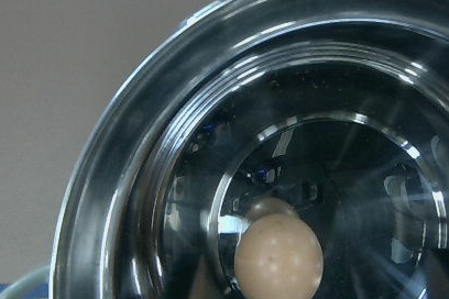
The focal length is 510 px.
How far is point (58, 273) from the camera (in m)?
0.182
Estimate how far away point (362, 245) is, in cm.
28.8
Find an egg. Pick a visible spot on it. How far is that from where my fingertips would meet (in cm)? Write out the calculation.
Where the fingertips would meet: at (313, 273), depth ≈ 16.0 cm
Egg: at (278, 264), depth ≈ 23.3 cm
Forward = object depth − fingertip depth = 23.3 − 16.0 = 7.3 cm
Right of the fingertips ≈ -1.0 cm
Down from the fingertips ≈ 2.2 cm
Straight-line distance = √(forward² + right² + down²) = √(7.3² + (-1.0)² + 2.2²) = 7.7 cm
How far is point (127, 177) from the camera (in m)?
0.198
